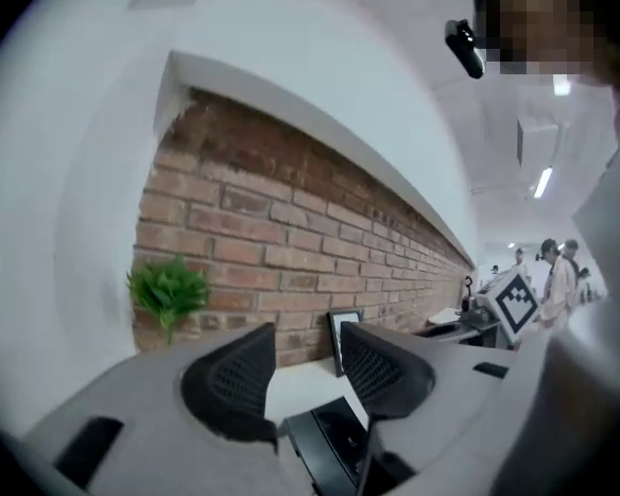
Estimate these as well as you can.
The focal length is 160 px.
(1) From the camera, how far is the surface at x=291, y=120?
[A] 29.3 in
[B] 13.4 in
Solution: [B] 13.4 in
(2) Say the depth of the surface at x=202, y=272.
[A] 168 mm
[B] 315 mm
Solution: [B] 315 mm
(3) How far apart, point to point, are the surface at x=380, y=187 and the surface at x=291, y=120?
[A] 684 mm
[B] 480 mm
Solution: [B] 480 mm
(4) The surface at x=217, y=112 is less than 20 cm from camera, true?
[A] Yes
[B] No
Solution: [B] No
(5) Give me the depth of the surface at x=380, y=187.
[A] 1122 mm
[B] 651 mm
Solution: [B] 651 mm
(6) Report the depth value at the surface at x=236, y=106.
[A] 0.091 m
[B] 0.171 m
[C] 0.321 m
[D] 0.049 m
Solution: [C] 0.321 m
